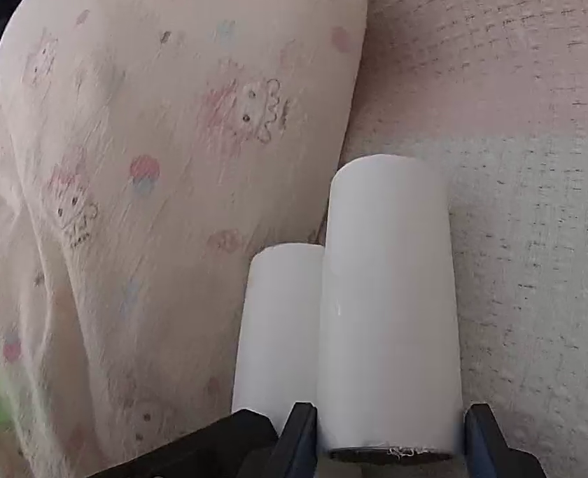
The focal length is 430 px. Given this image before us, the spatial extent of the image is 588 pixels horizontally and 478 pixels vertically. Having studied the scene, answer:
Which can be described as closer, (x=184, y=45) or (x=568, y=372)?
(x=568, y=372)

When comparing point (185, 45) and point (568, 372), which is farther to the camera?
point (185, 45)

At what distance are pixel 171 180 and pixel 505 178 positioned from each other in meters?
0.142

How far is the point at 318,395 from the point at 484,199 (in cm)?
10.3

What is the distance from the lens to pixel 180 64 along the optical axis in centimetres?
18.9

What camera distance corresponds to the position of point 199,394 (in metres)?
0.182

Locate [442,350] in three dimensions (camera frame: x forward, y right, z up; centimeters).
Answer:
(11.6, 4.2, -3.2)

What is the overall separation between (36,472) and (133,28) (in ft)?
0.739

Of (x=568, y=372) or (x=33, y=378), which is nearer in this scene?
(x=568, y=372)

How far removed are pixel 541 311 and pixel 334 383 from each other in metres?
0.073

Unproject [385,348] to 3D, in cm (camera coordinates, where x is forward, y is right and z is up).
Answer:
(11.8, 2.6, -3.1)

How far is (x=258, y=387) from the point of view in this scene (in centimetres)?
14.4

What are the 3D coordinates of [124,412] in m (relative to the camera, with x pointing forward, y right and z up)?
(0.173, -0.080, -0.074)

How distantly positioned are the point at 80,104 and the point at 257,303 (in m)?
0.132

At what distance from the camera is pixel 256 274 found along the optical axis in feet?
0.553

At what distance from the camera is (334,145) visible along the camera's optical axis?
21.7cm

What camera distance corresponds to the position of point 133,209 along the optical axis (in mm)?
182

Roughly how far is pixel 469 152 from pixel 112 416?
7.90 inches

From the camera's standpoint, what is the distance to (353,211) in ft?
0.481

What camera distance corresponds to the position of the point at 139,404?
175 mm

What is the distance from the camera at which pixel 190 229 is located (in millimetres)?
186
